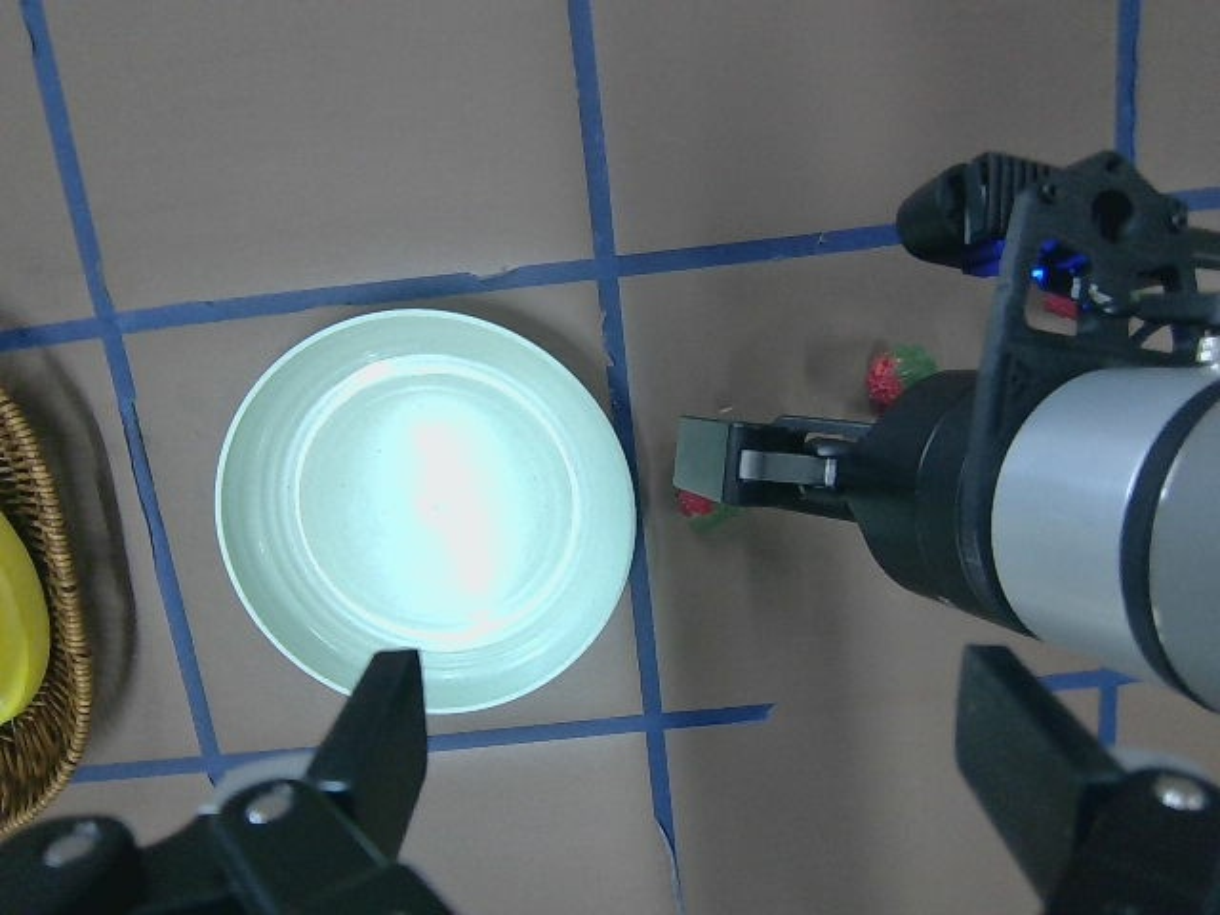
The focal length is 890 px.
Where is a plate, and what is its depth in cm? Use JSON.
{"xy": [426, 494], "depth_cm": 43.5}
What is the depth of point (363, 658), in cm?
44.5
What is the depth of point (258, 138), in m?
0.401
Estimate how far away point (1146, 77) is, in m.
0.393
